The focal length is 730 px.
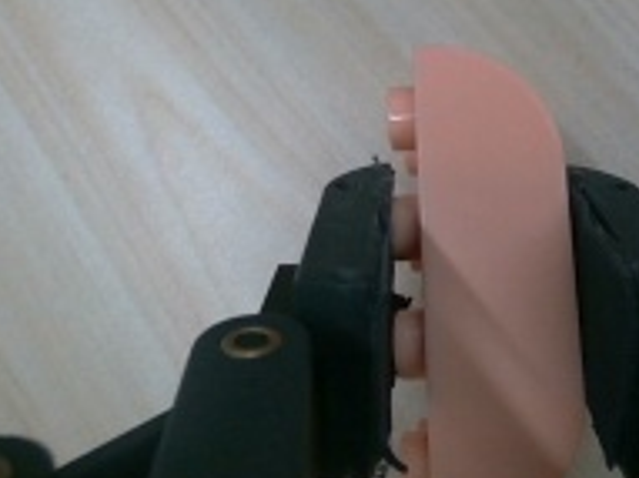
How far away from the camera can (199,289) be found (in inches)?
5.40

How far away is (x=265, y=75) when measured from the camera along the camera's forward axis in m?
0.139

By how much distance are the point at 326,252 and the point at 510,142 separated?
2.8cm

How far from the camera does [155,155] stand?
14.3 centimetres

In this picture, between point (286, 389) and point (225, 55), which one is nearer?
point (286, 389)

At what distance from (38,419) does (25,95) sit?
0.207ft

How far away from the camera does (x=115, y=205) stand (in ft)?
0.472

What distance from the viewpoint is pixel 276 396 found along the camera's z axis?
0.064 metres

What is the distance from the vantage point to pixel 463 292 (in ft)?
0.275

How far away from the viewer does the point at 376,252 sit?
0.078m

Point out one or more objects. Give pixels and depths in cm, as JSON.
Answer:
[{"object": "salmon-pink curved brick", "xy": [486, 292], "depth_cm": 8.4}]

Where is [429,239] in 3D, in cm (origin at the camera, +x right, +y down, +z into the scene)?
(1.3, 0.0, 8.5)

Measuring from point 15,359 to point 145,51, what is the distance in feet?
0.207

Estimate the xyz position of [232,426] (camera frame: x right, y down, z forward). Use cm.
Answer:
(-0.7, 1.5, 6.1)

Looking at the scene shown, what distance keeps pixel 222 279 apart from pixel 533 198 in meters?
0.068

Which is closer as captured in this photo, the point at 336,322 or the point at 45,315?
the point at 336,322

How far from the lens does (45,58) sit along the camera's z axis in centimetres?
15.3
